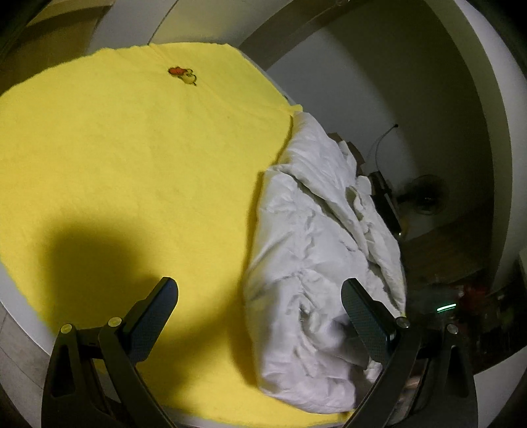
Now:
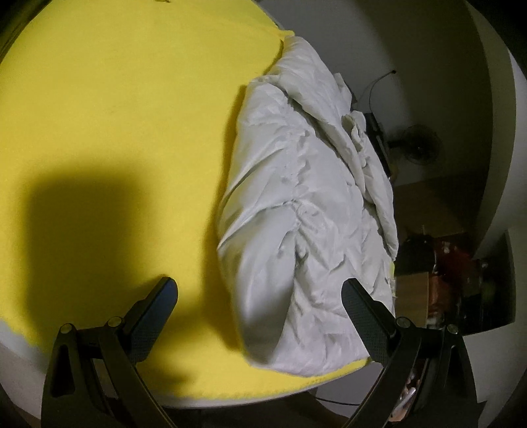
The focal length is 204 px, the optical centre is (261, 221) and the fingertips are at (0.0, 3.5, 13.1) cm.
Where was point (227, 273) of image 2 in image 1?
[250, 326]
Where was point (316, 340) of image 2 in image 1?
[319, 379]
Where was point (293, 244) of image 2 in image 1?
[298, 304]
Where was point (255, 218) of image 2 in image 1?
[271, 286]
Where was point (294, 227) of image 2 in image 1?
[299, 292]
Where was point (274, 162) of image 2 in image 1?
[286, 243]
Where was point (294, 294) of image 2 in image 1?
[299, 341]
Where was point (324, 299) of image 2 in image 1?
[327, 347]
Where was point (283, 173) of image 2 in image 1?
[292, 251]
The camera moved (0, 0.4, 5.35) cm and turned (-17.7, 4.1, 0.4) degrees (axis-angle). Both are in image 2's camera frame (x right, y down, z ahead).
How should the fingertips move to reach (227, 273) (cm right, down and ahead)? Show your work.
Same point in image 1: (250, 326)
Lens distortion: too large to triangulate
Estimated depth: about 12.2 cm
Right of the camera: about -2.1 cm
Down from the camera: about 3.3 cm
Offset = (right, down, depth) - fingertips = (-2.1, 3.3, 12.2) - (0.0, 3.5, 13.1) = (-2.1, -0.2, -0.9) cm
Between the fingers? maybe
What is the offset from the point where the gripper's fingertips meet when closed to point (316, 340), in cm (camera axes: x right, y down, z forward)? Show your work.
Same point in image 1: (319, 379)
Lens distortion: too large to triangulate
Estimated depth: about 14.8 cm
Right of the camera: about 4.7 cm
Down from the camera: about 10.3 cm
Offset = (right, down, depth) - fingertips = (4.7, 10.3, 14.8) - (0.0, 3.5, 13.1) = (4.7, 6.8, 1.7) cm
Between the fingers? no
